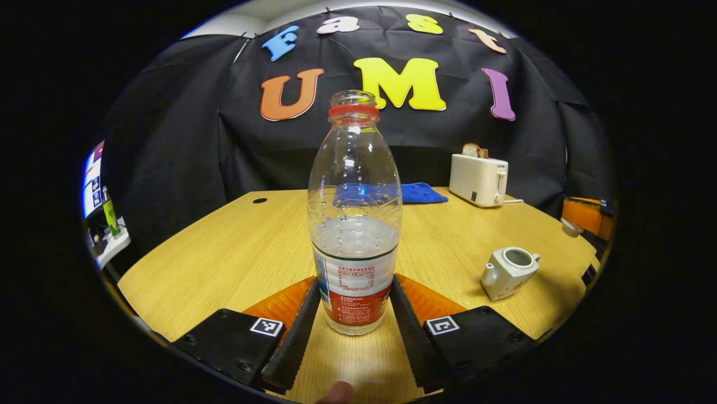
Where along the depth axis is the counter at x=224, y=258, counting from the camera? Give it in cm.
23.8 cm from the camera.
Give me the range from the camera to the point at x=312, y=215. Give it in cm.
Estimated at 10.2 cm.
Find the difference in distance from the camera, the point at x=227, y=202 versus the point at x=446, y=109. Give it in cm.
Roughly 17.8 cm.
Give me the range from the camera to the point at x=237, y=150. Give it in cm.
Looks like 61.5 cm.
From the point at x=227, y=202, how far is the counter at x=224, y=258? Give it in cm.
Close to 59.5 cm.
Pick the nearer of the point at x=502, y=157 and the point at x=372, y=225.
The point at x=372, y=225, it seems.
How far do you reckon the point at x=502, y=157 is from the point at x=446, y=109? Give it in cm.
34.7 cm
